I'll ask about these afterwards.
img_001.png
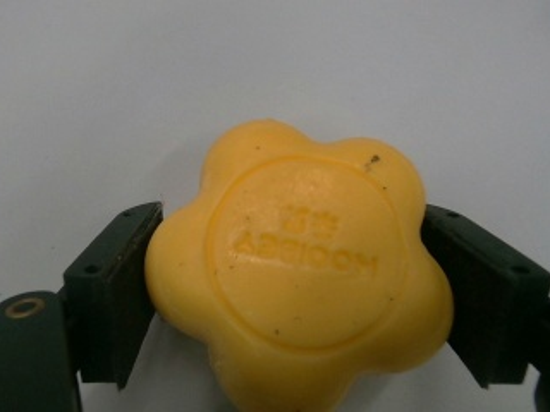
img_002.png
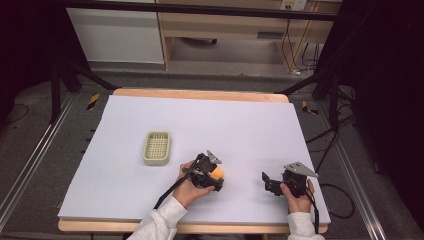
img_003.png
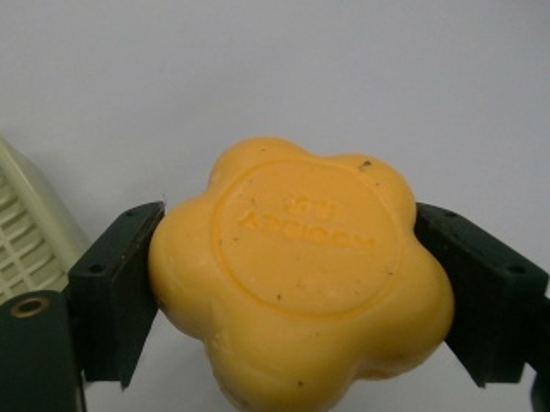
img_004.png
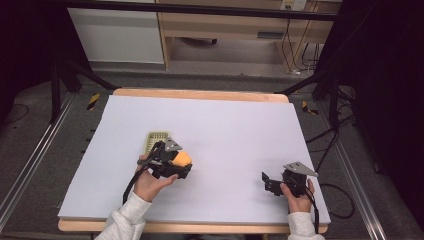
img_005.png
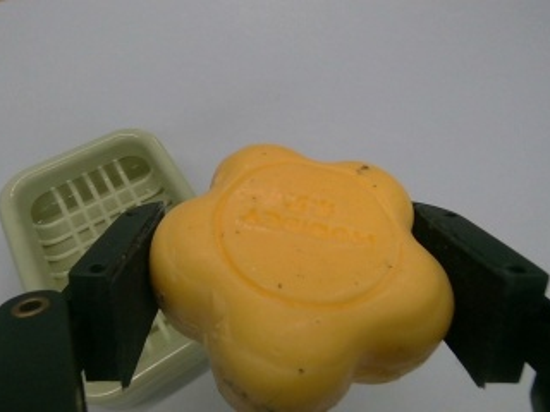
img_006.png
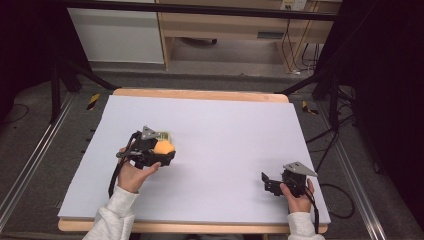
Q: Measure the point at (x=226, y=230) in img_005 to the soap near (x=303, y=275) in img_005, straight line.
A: 0.7 inches
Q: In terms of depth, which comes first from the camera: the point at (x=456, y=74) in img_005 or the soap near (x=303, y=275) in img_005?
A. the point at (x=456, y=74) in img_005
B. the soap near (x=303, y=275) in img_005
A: B
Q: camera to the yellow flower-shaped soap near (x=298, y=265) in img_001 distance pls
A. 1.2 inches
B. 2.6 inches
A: B
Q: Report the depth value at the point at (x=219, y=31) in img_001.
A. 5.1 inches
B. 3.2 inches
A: A
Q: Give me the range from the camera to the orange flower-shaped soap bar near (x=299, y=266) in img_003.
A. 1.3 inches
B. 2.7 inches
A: B
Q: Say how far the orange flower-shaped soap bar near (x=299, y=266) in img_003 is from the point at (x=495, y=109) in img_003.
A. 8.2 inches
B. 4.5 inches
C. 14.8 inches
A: A
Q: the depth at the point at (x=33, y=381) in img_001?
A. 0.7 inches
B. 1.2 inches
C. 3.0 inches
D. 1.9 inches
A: D
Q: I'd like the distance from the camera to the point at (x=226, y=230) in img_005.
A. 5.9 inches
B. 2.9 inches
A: B
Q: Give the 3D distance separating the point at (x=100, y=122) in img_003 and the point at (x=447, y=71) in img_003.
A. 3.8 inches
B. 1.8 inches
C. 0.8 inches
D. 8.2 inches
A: D
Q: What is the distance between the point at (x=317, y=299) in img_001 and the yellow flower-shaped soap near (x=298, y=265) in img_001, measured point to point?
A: 0.3 inches
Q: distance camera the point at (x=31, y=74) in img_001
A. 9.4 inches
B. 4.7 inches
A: B
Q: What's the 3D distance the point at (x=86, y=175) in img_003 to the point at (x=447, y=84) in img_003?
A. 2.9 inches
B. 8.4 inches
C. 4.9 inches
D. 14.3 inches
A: B
